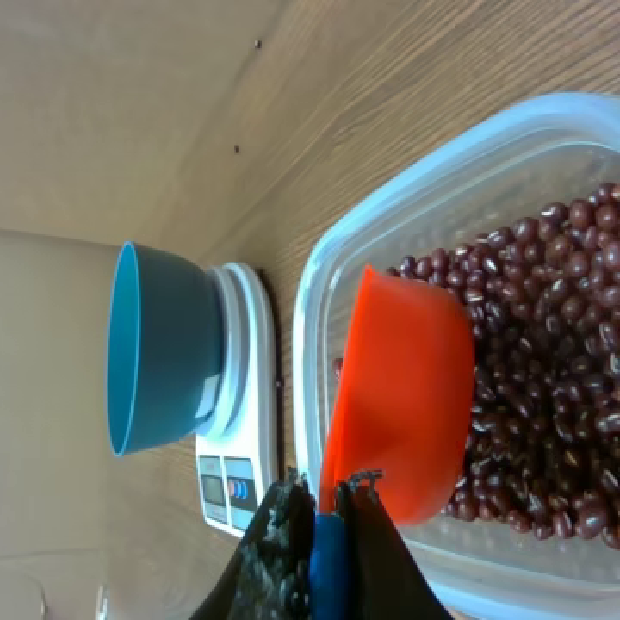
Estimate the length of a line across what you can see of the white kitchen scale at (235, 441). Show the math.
Physical span ≈ 21.4 cm
Edge pixels: (237, 264), (237, 536)
Span in the image = 536 − 264 = 272 px
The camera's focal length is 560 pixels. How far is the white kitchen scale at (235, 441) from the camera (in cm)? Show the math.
Distance = focal length × physical span ÷ span in the image = 560 × 21.4 ÷ 272 = 44.1 cm
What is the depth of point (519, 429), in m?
0.172
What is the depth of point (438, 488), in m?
0.124
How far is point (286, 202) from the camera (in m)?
0.436
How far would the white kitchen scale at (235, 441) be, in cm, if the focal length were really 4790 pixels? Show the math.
Distance = focal length × physical span ÷ span in the image = 4790 × 21.4 ÷ 272 = 376.9 cm
